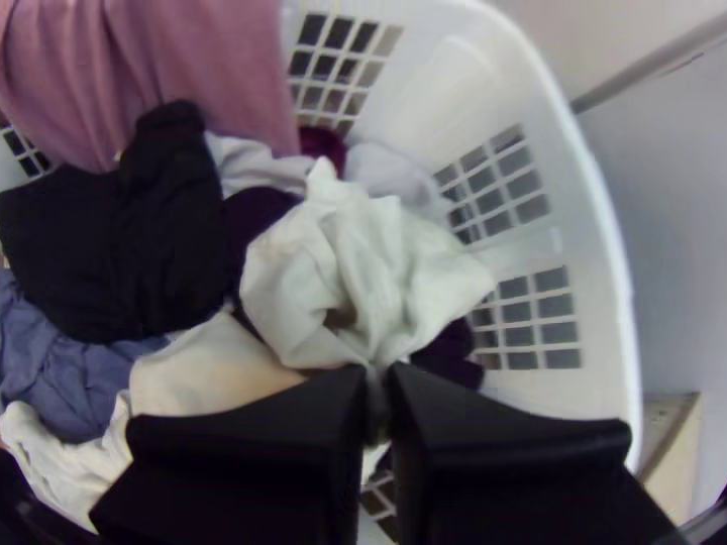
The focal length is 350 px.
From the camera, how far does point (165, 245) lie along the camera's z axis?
224 millimetres

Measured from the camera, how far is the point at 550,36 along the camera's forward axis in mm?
382

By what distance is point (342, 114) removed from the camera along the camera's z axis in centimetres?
31.1

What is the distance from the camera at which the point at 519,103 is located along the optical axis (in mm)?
235

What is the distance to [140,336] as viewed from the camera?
0.789 ft

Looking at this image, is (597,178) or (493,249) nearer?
(597,178)

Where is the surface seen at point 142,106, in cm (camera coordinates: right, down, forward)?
(-17.2, -12.9, 20.7)

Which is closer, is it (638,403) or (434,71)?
(638,403)

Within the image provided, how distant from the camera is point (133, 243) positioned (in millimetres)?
224

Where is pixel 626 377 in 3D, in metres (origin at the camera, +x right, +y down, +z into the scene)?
(0.183, 0.073, 0.184)

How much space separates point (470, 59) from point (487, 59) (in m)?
0.015

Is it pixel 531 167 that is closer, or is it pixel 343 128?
pixel 531 167

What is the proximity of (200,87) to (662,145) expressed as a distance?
0.483 m

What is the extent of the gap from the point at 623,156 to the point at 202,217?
0.473 metres

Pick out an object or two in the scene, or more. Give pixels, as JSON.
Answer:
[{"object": "crumpled off-white cloth", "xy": [359, 267]}]

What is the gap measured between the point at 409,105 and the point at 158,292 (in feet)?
0.874

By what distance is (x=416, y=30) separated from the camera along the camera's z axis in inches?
8.88

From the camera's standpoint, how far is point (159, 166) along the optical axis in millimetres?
226
